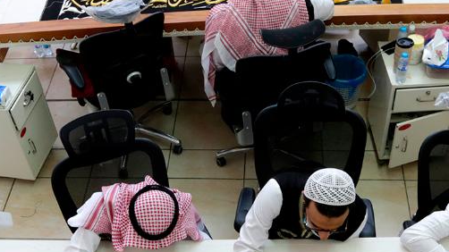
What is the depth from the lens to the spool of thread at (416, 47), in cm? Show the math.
Edge pixels: (416, 33), (418, 64)
True span across the line of sight ≈ 17.3 cm
Span in pixels = √((418 − 416)² + (64 − 33)²) = 31 px
Focal length ≈ 610 px
Depth = focal length × true span ÷ span in pixels = 610 × 17.3 ÷ 31 = 340.4 cm
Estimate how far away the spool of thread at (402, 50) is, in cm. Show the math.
Edge pixels: (404, 36), (401, 67)
True span across the line of sight ≈ 16.9 cm
Span in pixels = √((404 − 401)² + (67 − 36)²) = 31 px
Depth = focal length × true span ÷ span in pixels = 610 × 16.9 ÷ 31 = 332.5 cm
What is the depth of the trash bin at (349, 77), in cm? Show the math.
Edge pixels: (350, 54), (348, 107)
True span across the line of sight ≈ 32.4 cm
Span in pixels = √((350 − 348)² + (107 − 54)²) = 53 px
Depth = focal length × true span ÷ span in pixels = 610 × 32.4 ÷ 53 = 372.9 cm
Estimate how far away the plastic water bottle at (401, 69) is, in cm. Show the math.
Edge pixels: (405, 51), (398, 83)
True span across the line of sight ≈ 18.2 cm
Span in pixels = √((405 − 398)² + (83 − 51)²) = 33 px
Depth = focal length × true span ÷ span in pixels = 610 × 18.2 ÷ 33 = 336.4 cm
